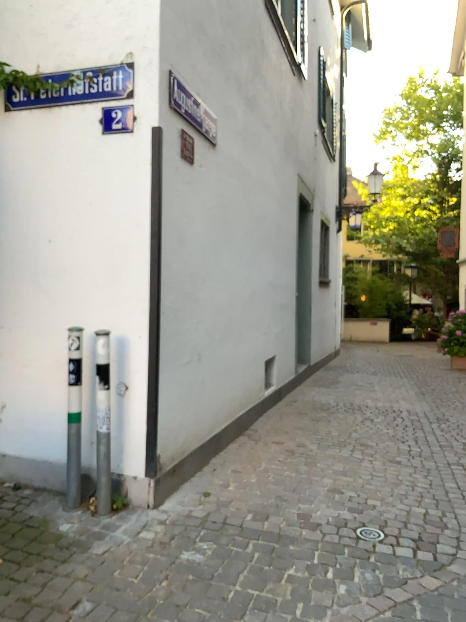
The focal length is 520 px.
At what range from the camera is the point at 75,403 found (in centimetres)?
315

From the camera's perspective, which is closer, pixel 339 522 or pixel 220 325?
pixel 339 522

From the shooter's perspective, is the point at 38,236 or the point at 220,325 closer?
the point at 38,236

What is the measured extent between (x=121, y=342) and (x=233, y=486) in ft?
3.89

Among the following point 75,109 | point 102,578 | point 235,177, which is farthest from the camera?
point 235,177

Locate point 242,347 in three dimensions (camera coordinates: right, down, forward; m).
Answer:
(0.10, 0.40, 4.89)

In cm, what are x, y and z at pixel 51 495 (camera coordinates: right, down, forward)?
(-106, 112, 306)

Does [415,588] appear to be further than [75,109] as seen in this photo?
No

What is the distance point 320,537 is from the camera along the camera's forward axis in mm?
2723

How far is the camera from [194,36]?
358cm

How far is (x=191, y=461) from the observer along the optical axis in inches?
144

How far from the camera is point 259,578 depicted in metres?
2.32

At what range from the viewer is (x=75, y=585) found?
221 cm

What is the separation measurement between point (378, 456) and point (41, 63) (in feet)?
12.2

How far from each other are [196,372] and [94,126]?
174 centimetres

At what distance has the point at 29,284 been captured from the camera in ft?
10.7

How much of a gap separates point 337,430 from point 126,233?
2967mm

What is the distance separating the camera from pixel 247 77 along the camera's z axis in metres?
4.91

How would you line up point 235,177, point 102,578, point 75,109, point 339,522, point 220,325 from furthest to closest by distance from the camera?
point 235,177 → point 220,325 → point 75,109 → point 339,522 → point 102,578

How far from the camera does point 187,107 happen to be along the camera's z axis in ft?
11.3

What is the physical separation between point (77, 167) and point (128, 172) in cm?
35

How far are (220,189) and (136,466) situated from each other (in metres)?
2.23

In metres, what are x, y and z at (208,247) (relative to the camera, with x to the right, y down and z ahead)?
(-0.17, -0.42, 3.92)
